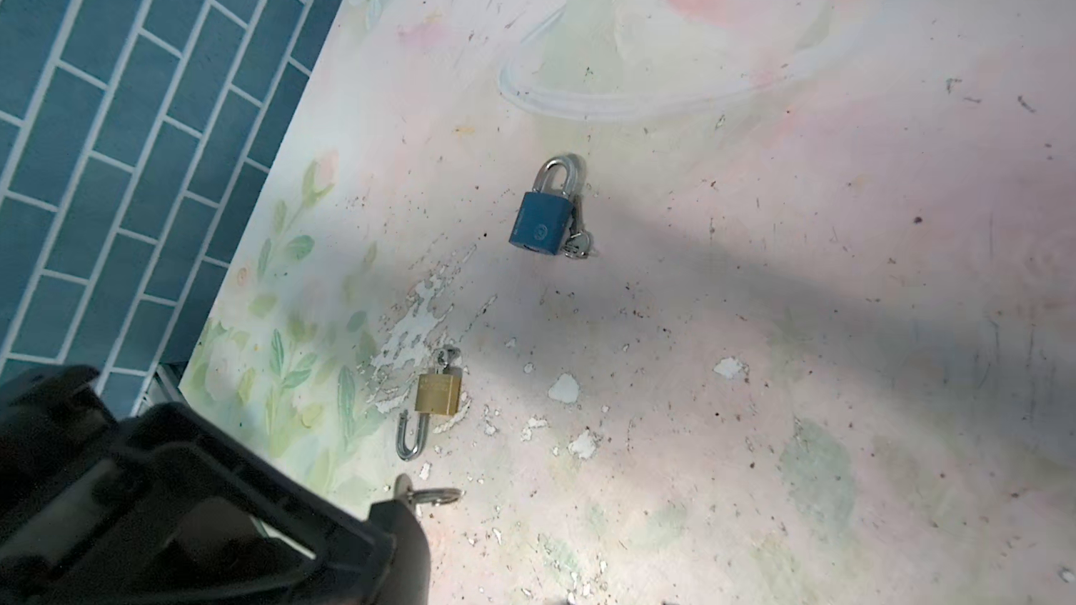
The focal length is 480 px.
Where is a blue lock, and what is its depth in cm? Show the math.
Position in the image: (545, 232)
Endpoints: (546, 253), (574, 156)
Apparent size = √((574 − 546)² + (253 − 156)²) = 101 px
Real size ≈ 6.7 cm
Depth = focal length × real size ÷ apparent size = 480 × 6.7 ÷ 101 = 31.8 cm
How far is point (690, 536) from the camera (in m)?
0.249
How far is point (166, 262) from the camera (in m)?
0.572
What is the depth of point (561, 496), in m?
0.291
